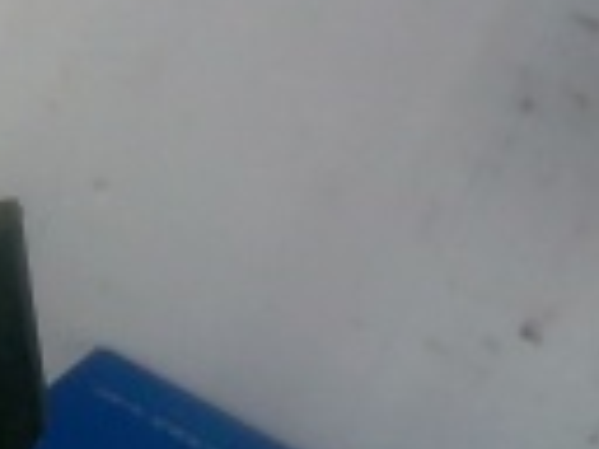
**Tell me the distance from the camera to the spot at pixel (517, 166). Report lengths in millimeters. A rough figure will do.**
About 321 mm

**What's the z-distance of the spot at pixel (217, 385) from the camera, in millimeters? A rough figure will do.**
About 370 mm

**Along the viewing direction, how far away is the spot at pixel (526, 437), in millimeters? A rough figure will do.**
About 343 mm

**Need depth of the spot at pixel (418, 315) from the camera. Report lengths in millimeters. A rough figure will do.**
About 343 mm

**How far away does the spot at pixel (540, 208) sit from the point where this was shot, in millimeters? A rough figure will do.**
About 322 mm

**The spot at pixel (432, 175) is how far from the camera, in millimeters? A rough figure will do.**
About 329 mm

**Calculate the distance from the spot at pixel (526, 437) to the spot at pixel (217, 385). Report lengths in millimeters. A rough figure will do.**
About 110 mm

